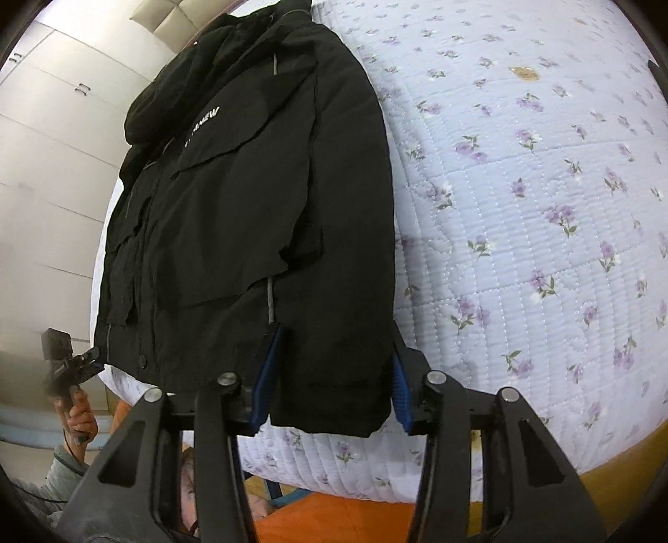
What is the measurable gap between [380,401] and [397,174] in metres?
0.121

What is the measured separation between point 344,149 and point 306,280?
8.0 centimetres

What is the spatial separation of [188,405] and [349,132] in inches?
6.26

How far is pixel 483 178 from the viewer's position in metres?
0.117

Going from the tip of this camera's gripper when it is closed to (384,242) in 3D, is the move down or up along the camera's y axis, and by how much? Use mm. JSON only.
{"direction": "up", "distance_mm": 48}

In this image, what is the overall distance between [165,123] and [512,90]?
0.400 m

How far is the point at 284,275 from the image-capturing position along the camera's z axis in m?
0.141

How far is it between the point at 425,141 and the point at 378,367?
0.426 ft

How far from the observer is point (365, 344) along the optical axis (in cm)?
10.8

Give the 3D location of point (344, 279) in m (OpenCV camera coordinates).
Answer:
(0.006, 0.006, 0.124)

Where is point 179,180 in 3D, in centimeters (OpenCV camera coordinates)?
(-14.7, -8.2, 20.4)

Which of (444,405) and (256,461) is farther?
(256,461)

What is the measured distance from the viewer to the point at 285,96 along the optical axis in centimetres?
16.8

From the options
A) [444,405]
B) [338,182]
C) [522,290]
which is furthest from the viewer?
[338,182]

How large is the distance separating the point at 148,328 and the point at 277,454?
0.588 feet

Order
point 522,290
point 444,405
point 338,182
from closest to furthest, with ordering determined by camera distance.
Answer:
point 444,405 < point 522,290 < point 338,182

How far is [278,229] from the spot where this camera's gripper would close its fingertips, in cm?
6.9

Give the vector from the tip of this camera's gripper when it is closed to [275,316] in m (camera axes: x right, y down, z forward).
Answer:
(-0.033, -0.008, 0.009)

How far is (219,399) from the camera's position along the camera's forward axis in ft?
0.211

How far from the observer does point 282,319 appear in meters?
0.134

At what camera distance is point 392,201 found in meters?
0.123

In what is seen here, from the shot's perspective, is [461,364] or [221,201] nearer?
[461,364]

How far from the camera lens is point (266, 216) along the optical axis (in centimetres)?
15.5

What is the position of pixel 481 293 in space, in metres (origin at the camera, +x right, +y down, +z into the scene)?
(0.071, 0.013, 0.107)

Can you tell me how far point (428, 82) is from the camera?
14.2 centimetres

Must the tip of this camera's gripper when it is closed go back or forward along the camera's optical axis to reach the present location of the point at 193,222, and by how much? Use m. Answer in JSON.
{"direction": "forward", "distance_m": 0.051}
